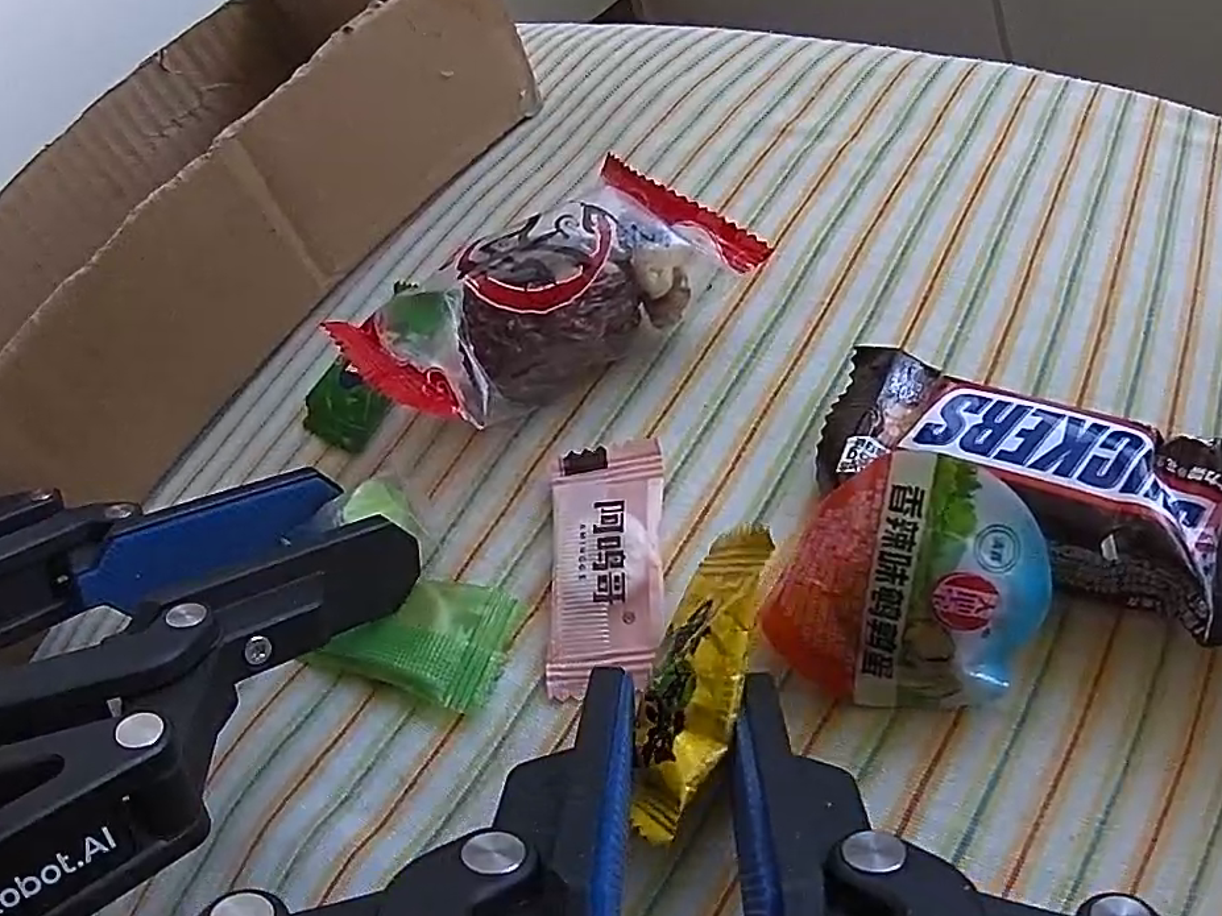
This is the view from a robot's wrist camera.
From the camera's angle, does the small yellow snack packet at pixel (699, 635) head right if it's pushed at the orange egg packet at pixel (910, 583)? yes
If an outpainting tool extended the scene outward past the orange egg packet at pixel (910, 583), away from the small yellow snack packet at pixel (699, 635), which border would grow, left or right? right
